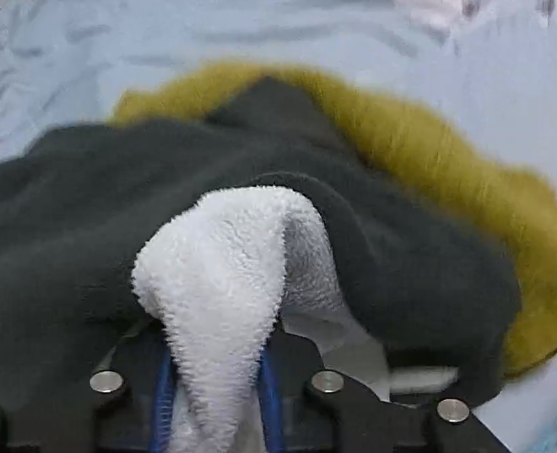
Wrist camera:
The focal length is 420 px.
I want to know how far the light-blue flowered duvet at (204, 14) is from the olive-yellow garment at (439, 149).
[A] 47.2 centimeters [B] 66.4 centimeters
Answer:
A
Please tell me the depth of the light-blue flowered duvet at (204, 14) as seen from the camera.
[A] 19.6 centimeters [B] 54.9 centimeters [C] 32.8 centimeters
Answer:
B
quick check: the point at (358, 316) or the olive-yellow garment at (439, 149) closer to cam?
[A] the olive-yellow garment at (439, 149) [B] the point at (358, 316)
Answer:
B
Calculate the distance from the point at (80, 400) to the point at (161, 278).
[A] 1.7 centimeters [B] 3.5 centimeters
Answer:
B
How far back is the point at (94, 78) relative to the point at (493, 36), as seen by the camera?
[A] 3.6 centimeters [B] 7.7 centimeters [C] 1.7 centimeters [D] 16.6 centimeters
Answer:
B
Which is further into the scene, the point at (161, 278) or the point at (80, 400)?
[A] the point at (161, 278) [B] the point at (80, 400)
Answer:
A
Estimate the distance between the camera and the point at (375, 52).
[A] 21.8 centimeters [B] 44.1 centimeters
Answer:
B
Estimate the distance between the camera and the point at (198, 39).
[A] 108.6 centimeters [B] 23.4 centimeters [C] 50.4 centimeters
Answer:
C
